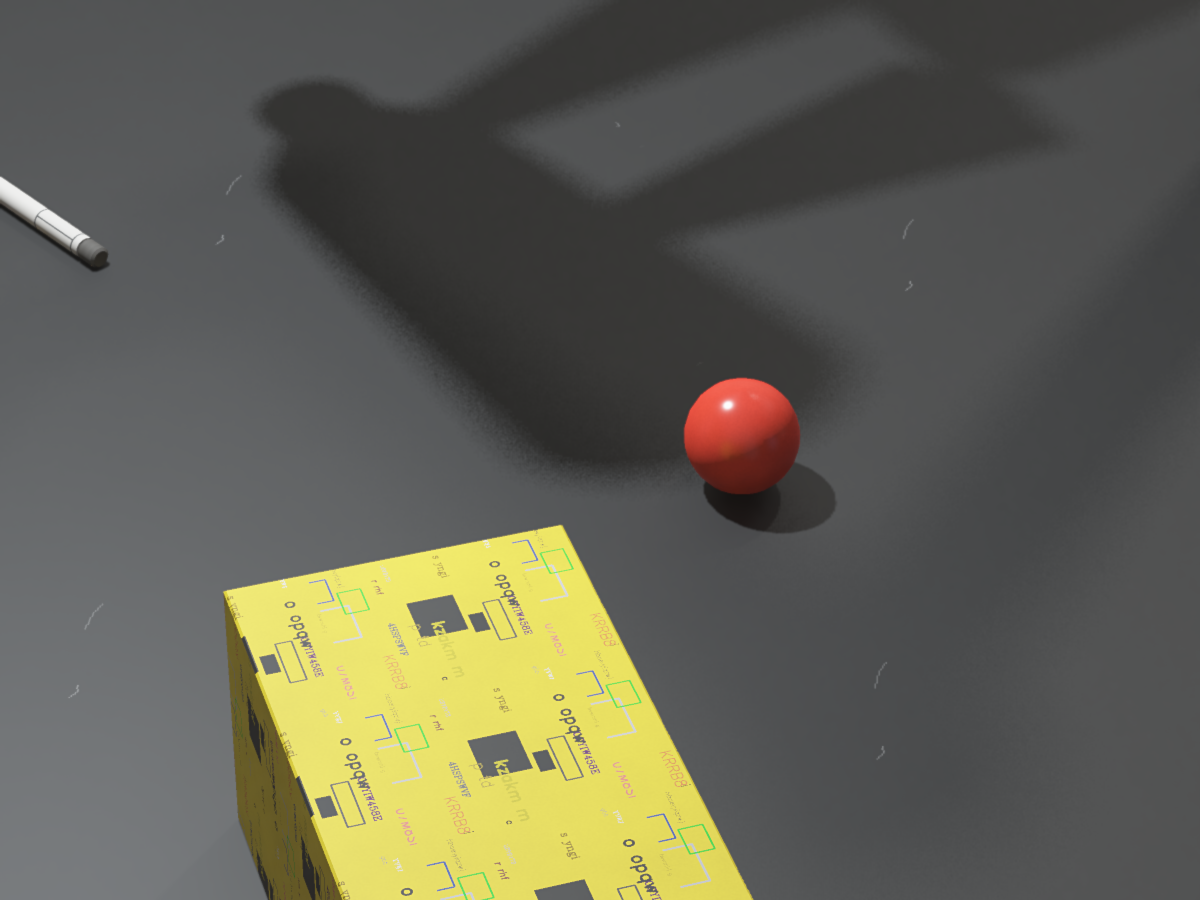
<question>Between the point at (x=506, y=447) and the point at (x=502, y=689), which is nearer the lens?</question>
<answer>the point at (x=502, y=689)</answer>
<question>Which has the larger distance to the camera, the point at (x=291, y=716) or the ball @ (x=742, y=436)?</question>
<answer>the ball @ (x=742, y=436)</answer>
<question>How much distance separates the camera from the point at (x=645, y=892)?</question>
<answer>107.1 cm</answer>
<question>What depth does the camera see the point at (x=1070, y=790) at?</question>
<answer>125.3 cm</answer>
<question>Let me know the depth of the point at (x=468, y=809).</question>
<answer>109.7 cm</answer>
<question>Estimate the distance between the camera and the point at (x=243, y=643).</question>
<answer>115.7 cm</answer>
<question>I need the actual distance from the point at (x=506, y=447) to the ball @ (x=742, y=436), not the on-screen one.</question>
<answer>10.0 cm</answer>
